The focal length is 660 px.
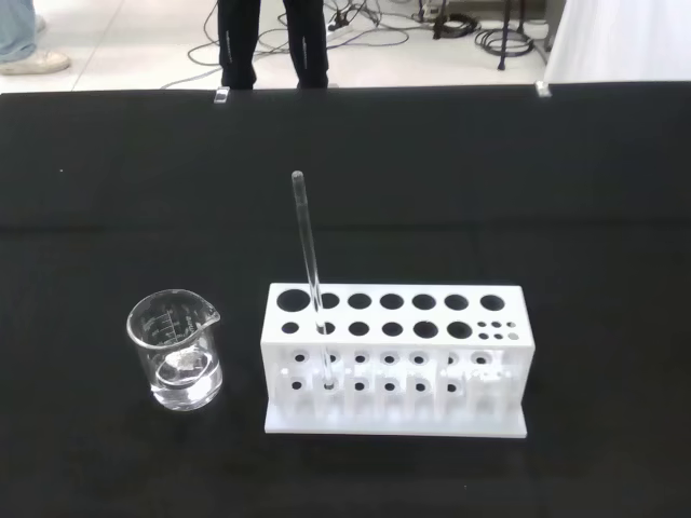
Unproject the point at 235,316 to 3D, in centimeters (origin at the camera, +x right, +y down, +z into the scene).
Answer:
(-11.8, 6.0, 69.2)

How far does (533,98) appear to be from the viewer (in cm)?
101.3

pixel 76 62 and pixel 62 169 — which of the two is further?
pixel 76 62

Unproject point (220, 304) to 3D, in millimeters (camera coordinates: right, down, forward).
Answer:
(-137, 48, 705)

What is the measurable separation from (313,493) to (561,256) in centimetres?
39.5

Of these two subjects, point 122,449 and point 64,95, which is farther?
point 64,95

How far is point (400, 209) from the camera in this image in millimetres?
821

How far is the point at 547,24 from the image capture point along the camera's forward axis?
2.811 metres

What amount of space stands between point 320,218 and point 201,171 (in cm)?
19.2

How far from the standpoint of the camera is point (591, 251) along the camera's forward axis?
2.490 ft

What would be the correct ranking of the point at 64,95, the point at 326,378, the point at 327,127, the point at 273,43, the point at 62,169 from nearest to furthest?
the point at 326,378 → the point at 62,169 → the point at 327,127 → the point at 64,95 → the point at 273,43

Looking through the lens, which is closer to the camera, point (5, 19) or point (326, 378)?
point (326, 378)

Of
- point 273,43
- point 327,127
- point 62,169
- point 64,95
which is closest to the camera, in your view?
point 62,169

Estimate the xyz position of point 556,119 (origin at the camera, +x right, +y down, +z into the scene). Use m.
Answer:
(0.304, -0.207, 0.971)

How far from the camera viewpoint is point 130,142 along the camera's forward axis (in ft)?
3.074

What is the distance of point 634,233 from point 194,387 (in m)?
0.530

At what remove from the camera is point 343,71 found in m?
2.612

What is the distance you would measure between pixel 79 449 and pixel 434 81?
2213 millimetres

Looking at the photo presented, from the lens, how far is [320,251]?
2.509 ft

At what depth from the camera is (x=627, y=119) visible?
0.966m

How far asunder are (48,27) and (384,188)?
2.632m

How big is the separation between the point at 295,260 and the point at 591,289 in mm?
326

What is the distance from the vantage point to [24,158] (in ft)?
2.996
